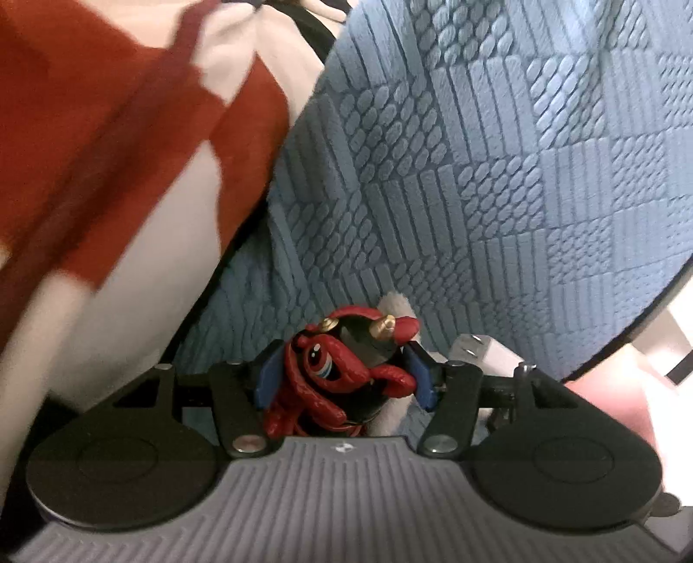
**I'd like the distance from the camera to the orange-and-white blanket @ (x=108, y=173). Tell me briefly.**
Roughly 7.9 cm.

**How far back from the lens is the spot at pixel (x=82, y=315)? Answer in a sentence.**
The depth is 8.2 cm.

**Looking at this photo, what's the depth of the spot at pixel (x=453, y=56)? Tell me briefly.**
Roughly 14.8 cm.

**nearer the camera? the blue textured bedspread @ (x=497, y=173) or the red-and-black figurine @ (x=343, y=372)
Tell me briefly.**
Closer: the red-and-black figurine

**Verify: the spot at pixel (x=293, y=397) has smaller depth from the camera than the spot at pixel (x=480, y=147). Yes or no?**
Yes

**For this image, determine the depth of the spot at pixel (x=407, y=233). Answer in a sentence.**
The spot at pixel (x=407, y=233) sits about 22.0 cm away.

**Say the depth of the spot at pixel (x=354, y=282). Tell me briefly.**
Roughly 24.0 cm.

